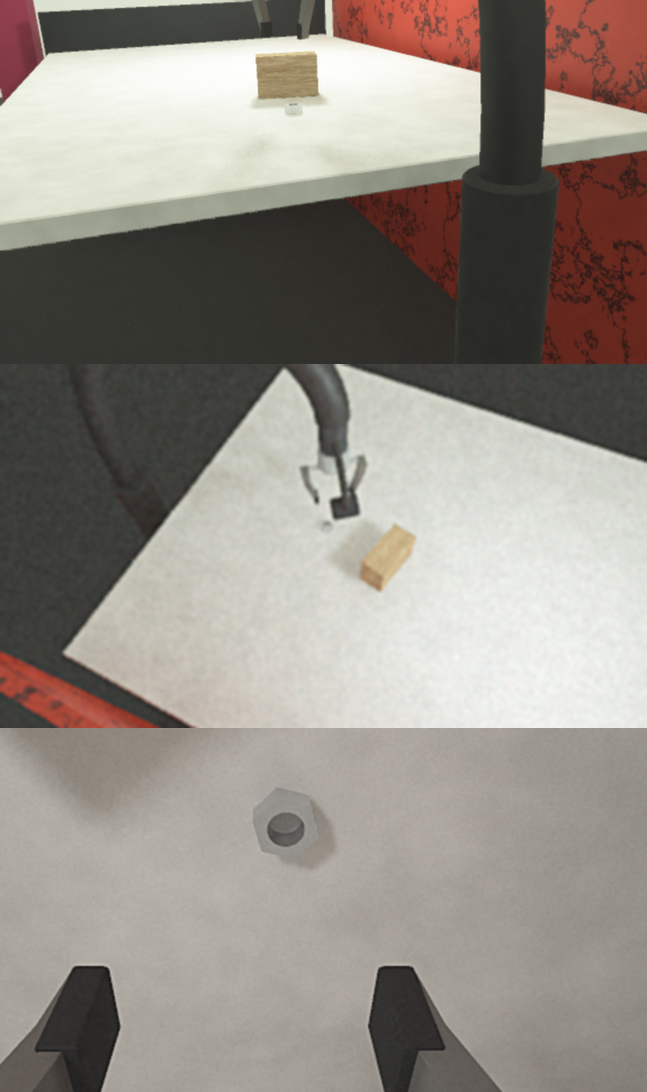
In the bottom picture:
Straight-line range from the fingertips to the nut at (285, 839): 11.3 centimetres.
